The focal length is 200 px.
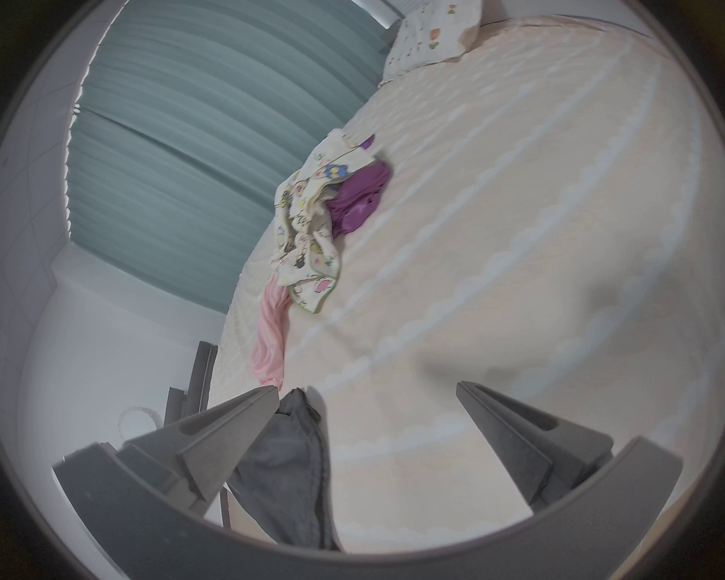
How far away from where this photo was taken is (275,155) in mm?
1198

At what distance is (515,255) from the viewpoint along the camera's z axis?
0.389 feet

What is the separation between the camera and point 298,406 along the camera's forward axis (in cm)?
20.6

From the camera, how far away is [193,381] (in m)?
1.632

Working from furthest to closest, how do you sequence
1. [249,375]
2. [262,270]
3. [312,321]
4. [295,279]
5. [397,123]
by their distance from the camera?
[262,270]
[249,375]
[397,123]
[295,279]
[312,321]

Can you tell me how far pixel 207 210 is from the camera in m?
1.337

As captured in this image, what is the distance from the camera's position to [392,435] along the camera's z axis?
134 millimetres

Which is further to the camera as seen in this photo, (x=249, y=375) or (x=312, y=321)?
(x=249, y=375)

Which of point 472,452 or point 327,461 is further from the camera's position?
point 327,461

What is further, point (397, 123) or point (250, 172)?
point (250, 172)

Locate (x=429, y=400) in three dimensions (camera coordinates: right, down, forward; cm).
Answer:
(4.9, 8.0, 12.7)

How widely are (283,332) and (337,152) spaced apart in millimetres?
326

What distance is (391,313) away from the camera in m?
0.185

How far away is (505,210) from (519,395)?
138mm

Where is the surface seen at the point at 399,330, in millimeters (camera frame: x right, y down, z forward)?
(34, 36, 171)

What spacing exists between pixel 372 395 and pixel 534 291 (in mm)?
152

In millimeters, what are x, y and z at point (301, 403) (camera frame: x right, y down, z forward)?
(-71, 133, 205)

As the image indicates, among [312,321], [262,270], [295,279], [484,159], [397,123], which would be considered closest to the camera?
[484,159]

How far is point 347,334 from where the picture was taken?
22.1cm

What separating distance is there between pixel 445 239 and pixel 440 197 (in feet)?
0.197

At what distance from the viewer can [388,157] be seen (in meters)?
0.319

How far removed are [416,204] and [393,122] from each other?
35.1cm

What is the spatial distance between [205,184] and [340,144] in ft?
5.301
